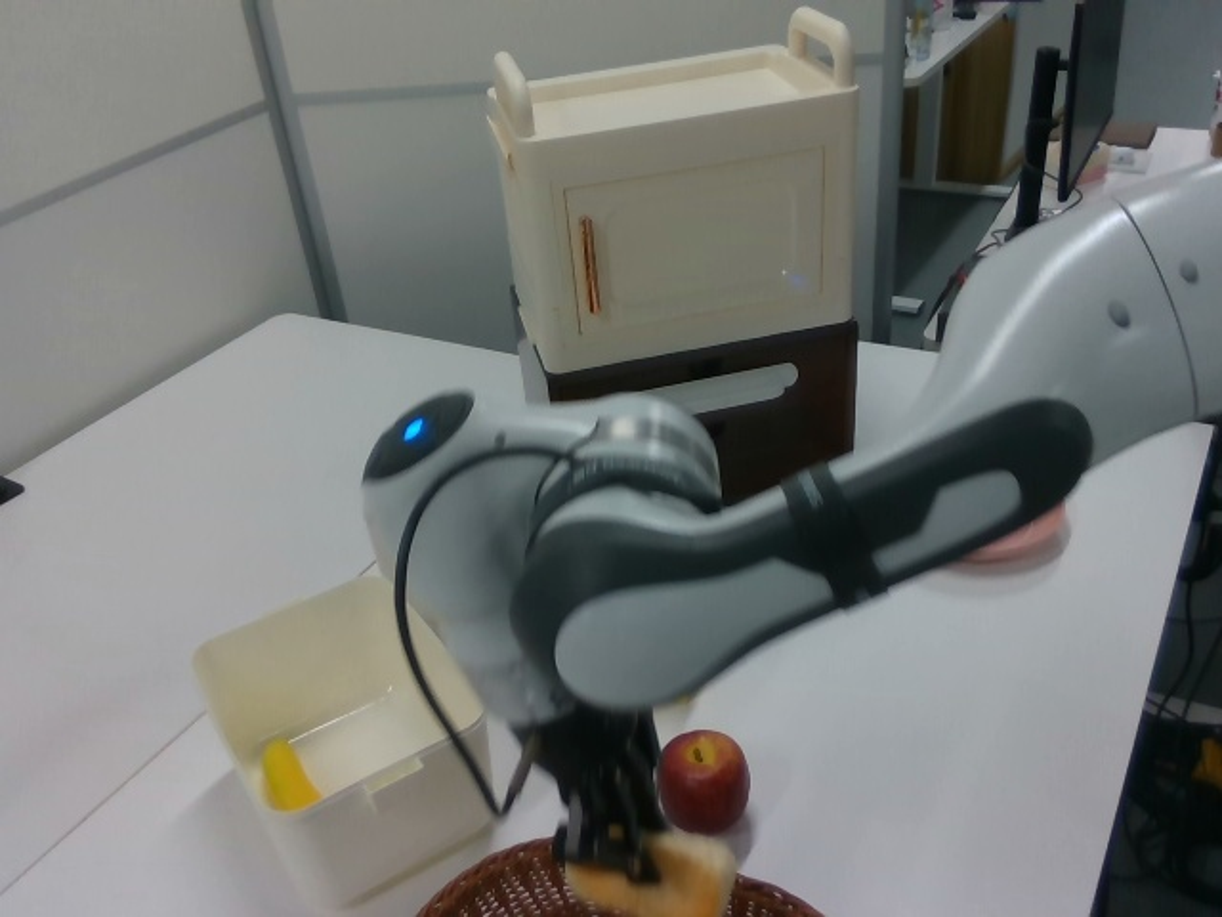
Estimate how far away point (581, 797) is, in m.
0.682
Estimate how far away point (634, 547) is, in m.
0.490
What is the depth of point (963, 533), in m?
0.491
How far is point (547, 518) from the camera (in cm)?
53.8
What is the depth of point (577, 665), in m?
0.500
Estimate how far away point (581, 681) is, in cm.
50.4
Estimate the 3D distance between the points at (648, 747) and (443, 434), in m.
0.304
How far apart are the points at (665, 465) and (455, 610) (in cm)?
14.1
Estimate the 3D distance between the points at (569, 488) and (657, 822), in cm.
32.5
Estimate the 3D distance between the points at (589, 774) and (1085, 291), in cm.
38.6
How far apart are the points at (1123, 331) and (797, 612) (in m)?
0.179
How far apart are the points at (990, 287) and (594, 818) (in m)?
0.405
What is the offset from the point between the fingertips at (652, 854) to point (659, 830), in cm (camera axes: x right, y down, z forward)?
0.5, -1.5, 0.3
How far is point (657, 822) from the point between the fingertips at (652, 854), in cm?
2.2
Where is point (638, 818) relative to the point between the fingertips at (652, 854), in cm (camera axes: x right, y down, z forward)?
-0.9, -2.4, 0.2
